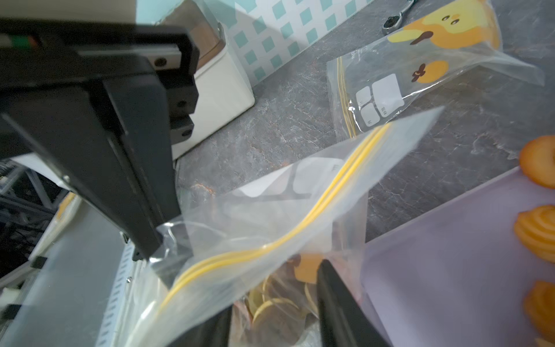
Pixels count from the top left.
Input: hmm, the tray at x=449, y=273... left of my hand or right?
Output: Right, I think.
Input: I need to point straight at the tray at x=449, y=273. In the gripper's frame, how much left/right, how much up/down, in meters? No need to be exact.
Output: Aligning the claw with the tray at x=449, y=273 in the gripper's frame takes 0.15 m to the right and 0.06 m down.
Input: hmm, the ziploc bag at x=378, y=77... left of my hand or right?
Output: Right, I think.
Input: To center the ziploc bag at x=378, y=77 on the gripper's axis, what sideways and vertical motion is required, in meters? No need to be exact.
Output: Move 0.15 m to the right and 0.07 m up.
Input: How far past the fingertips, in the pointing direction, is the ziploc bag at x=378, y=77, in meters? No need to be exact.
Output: That'd be 0.23 m.
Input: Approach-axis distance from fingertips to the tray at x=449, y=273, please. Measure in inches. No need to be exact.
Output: It's 2 in.
